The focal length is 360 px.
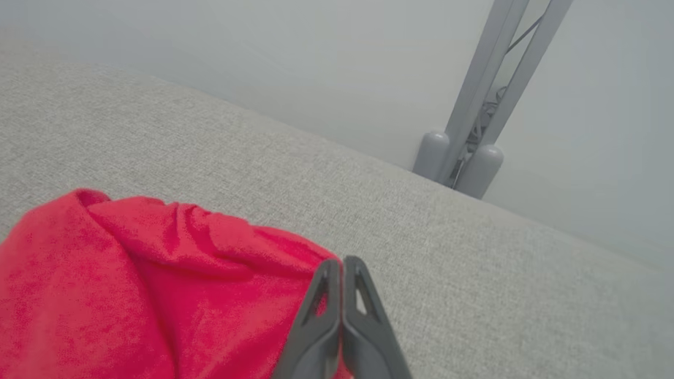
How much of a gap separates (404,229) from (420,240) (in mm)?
13

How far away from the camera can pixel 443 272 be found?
0.21 m

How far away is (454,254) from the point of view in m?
0.23

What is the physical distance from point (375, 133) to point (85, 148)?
0.38 meters

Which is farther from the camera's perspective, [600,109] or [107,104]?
[600,109]

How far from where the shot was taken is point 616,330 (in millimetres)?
199

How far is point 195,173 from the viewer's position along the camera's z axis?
0.26 m

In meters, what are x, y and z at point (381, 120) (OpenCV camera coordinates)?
(0.065, -0.098, 0.540)

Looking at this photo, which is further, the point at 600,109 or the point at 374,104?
the point at 374,104

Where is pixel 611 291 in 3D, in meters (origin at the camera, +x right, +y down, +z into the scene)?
(0.177, 0.065, 0.222)

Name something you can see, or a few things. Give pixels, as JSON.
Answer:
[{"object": "red cloth", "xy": [88, 311]}]

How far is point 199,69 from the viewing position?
23.53 inches

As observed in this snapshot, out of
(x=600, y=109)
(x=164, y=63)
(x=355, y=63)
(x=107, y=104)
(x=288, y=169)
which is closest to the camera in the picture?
(x=288, y=169)

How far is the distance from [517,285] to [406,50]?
1.110 ft

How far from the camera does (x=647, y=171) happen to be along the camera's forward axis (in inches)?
16.49

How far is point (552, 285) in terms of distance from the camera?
0.721 feet

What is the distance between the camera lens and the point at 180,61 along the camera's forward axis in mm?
600

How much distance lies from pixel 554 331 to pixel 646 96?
329mm
